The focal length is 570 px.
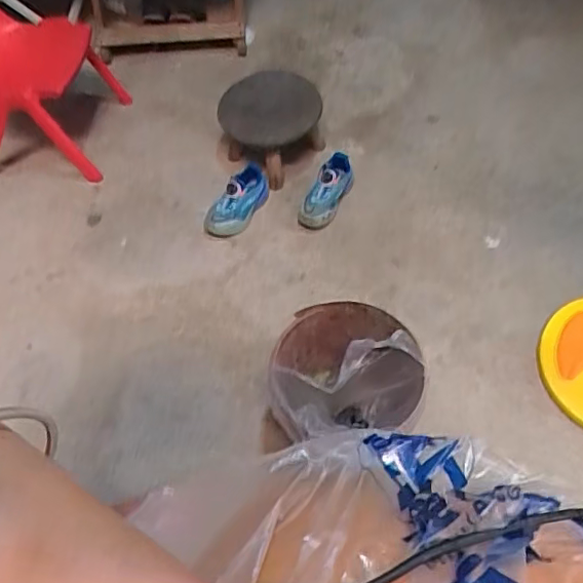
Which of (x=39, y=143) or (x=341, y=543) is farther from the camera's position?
(x=39, y=143)

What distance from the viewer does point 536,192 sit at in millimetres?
1382

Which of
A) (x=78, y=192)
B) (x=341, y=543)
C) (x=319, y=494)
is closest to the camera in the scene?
(x=341, y=543)

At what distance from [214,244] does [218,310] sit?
6.48 inches

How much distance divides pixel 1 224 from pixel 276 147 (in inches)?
29.28

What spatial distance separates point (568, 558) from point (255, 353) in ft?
2.923

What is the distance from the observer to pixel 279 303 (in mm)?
1213

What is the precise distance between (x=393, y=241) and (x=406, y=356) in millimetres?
381

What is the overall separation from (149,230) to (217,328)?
329 mm

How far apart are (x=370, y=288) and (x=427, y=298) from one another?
120 mm

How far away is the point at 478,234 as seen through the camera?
128.5 centimetres

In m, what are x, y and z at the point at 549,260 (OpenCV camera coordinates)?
(0.582, -0.071, 1.287)

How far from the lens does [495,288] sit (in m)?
1.213

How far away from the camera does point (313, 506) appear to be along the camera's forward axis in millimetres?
302

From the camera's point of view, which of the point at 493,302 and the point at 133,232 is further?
the point at 133,232

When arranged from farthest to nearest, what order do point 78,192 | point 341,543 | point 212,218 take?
point 78,192, point 212,218, point 341,543

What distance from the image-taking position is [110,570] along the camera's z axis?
0.484 feet

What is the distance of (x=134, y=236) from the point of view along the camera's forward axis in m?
1.347

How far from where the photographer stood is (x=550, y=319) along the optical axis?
117.6 centimetres

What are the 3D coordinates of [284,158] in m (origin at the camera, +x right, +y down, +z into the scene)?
(-0.016, -0.311, 1.338)

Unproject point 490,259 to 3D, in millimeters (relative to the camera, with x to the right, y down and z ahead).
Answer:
(437, -71, 1257)

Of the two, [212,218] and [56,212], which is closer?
[212,218]

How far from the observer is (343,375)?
0.947 meters
